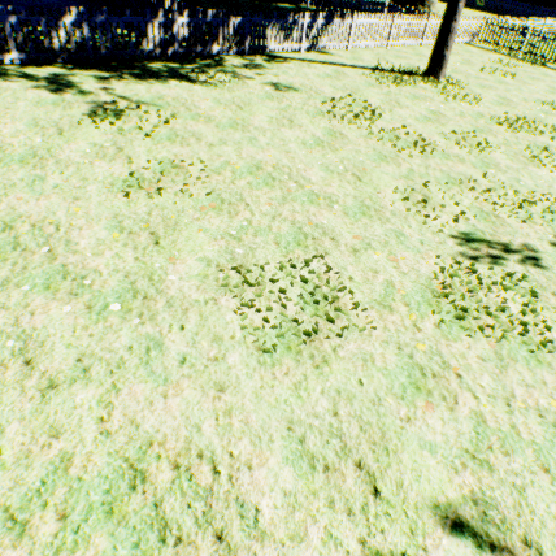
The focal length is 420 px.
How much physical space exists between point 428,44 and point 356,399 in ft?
68.2

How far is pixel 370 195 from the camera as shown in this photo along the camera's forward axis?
7303mm

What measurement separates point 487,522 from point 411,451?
760 millimetres

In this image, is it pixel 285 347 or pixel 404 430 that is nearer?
pixel 404 430

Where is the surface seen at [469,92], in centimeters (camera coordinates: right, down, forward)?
(655, -631, 1357)

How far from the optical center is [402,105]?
38.1 feet

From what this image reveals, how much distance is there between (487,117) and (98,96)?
10424mm

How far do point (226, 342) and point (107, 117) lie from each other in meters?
6.46

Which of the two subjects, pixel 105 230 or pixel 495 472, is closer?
pixel 495 472

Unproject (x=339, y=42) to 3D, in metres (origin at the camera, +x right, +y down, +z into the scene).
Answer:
(2.49, -9.39, 16.13)

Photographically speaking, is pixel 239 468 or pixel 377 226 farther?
pixel 377 226

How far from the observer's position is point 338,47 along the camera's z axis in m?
16.2

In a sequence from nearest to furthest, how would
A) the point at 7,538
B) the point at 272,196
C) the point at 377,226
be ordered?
the point at 7,538 → the point at 377,226 → the point at 272,196

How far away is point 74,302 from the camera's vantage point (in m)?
4.77

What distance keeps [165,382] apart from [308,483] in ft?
5.29

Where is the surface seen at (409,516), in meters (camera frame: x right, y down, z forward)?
(1.06, 1.89, 3.29)

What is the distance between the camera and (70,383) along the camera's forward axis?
13.1 feet

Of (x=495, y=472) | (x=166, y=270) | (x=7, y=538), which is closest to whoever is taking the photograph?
(x=7, y=538)

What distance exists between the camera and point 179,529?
3137 millimetres

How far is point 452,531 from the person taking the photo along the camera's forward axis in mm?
3222

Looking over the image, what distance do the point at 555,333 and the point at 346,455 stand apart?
10.8ft

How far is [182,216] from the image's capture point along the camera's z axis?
625 centimetres

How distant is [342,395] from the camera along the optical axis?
4.09 m
